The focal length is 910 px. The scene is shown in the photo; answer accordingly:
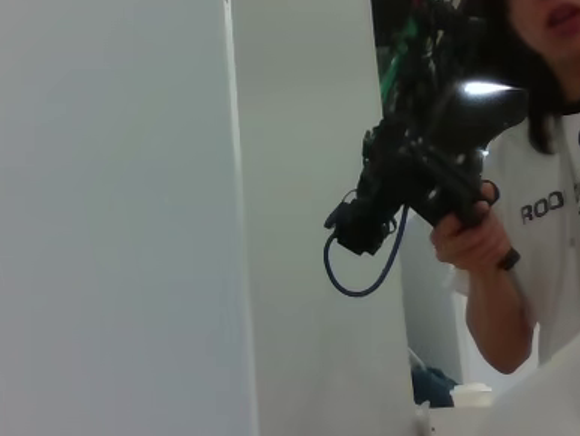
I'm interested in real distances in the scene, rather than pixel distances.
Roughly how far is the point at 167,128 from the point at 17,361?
25.0cm

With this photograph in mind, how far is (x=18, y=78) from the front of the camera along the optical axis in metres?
0.85

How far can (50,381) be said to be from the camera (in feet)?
2.64

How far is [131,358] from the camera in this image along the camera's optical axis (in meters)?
0.81

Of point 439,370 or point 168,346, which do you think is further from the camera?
point 439,370

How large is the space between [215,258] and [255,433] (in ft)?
0.52

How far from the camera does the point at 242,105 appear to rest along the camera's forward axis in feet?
6.76

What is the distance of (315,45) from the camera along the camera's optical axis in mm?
2092

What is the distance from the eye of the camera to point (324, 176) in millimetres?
2031

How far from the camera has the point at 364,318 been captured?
196.9 cm

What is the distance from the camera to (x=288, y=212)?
2.01m

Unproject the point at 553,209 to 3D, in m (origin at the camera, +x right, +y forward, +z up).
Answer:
(0.319, 1.124, 0.012)

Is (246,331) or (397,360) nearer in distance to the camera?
(246,331)

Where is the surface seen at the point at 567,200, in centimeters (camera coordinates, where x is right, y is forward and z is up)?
(33.1, 111.1, 2.2)

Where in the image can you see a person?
[564, 114]

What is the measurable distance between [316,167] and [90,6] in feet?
3.92

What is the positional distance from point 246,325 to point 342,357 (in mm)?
1151

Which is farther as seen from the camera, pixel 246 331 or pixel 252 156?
pixel 252 156
